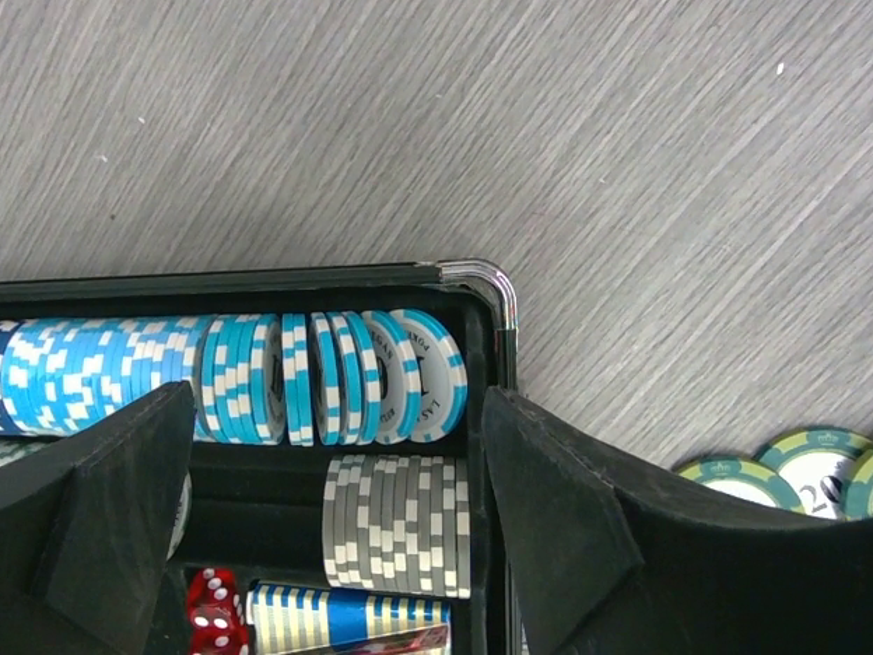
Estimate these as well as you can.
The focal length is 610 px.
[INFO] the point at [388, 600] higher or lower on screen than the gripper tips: lower
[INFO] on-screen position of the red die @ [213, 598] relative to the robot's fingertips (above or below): below
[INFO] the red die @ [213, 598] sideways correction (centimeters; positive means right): -4
